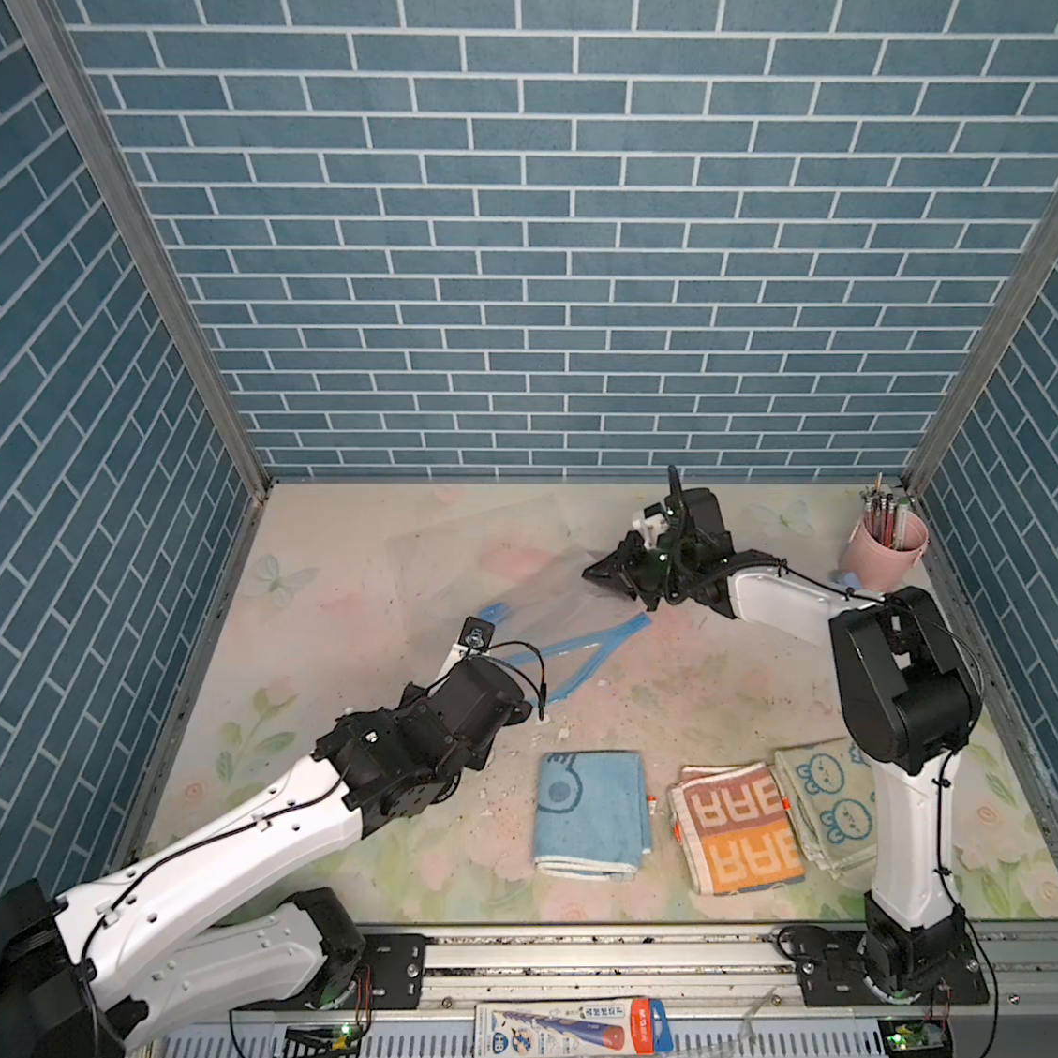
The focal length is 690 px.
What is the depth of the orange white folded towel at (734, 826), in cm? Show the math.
Real span ~ 14.2 cm
Edges: (678, 836), (791, 817)
Span in pixels = sqrt((791 - 678)**2 + (836 - 817)**2) = 115 px
Distance from the camera = focal length * real span / span in pixels = 690 * 14.2 / 115 = 85.2 cm
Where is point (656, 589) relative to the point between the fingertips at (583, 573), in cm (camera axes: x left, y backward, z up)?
-9.2, 8.8, -1.8
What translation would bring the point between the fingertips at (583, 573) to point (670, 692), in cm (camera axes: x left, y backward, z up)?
-12.3, 0.2, -16.8
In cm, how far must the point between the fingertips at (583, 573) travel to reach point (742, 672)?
27.4
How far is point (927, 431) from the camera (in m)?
1.192
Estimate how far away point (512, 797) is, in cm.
87.9
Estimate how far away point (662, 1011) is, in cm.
72.7
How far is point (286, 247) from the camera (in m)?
0.938
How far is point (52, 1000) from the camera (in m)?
0.382
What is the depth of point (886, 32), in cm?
75.5
